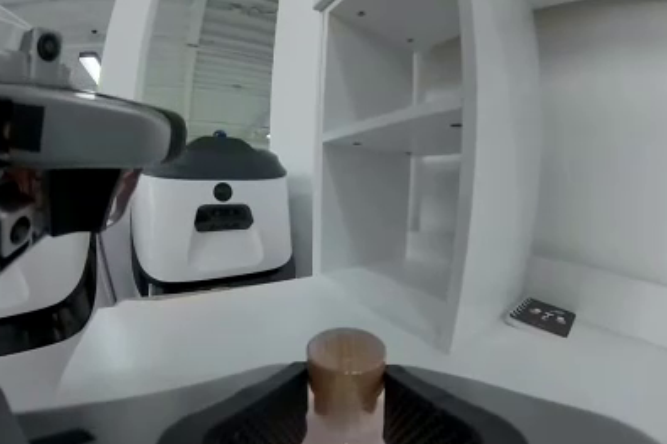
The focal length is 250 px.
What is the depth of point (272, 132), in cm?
140.0
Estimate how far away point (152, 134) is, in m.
0.085
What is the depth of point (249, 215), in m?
0.745
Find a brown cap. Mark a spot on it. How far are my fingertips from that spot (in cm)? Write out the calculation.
Where the fingertips would meet: pixel (333, 367), depth ~ 10.7 cm
Brown cap: pixel (347, 360), depth ~ 9.3 cm
Ahead = object depth - fingertip depth = 9.3 - 10.7 = -1.4 cm
Right of the fingertips ~ 0.6 cm
Down from the fingertips ~ -1.0 cm
Distance = sqrt(ahead**2 + right**2 + down**2) = sqrt((-1.4)**2 + 0.6**2 + (-1.0)**2) = 1.8 cm
